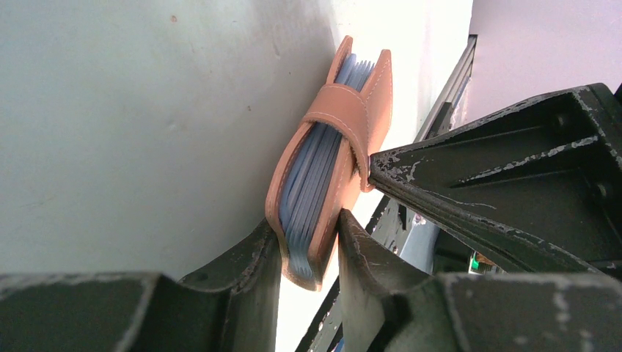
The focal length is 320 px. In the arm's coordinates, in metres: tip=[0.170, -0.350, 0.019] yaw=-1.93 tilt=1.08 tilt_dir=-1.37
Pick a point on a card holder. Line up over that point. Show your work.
Card holder: pixel (318, 183)
Going straight down, the gripper lands at: (284, 207)
Error right in the image ≈ -0.013 m, after correcting for the viewing angle (in raw pixels, the point is right of the landing spot)
Error up in the image ≈ 0.024 m
Image right, in the arm's axes = (cos(yaw), sin(yaw)) = (cos(-1.93), sin(-1.93)) = (-0.352, -0.936)
Image up, in the arm's axes = (-sin(yaw), cos(yaw)) = (0.936, -0.352)
Move = error right × image right + error up × image up = -0.013 × (-0.352, -0.936) + 0.024 × (0.936, -0.352) = (0.027, 0.004) m
New position = tip + move = (0.170, -0.350) + (0.027, 0.004) = (0.197, -0.346) m
Length of the move = √(0.027² + 0.004²) = 0.027 m
Already lined up (within 0.02 m)? 0.027 ≥ 0.02, so no
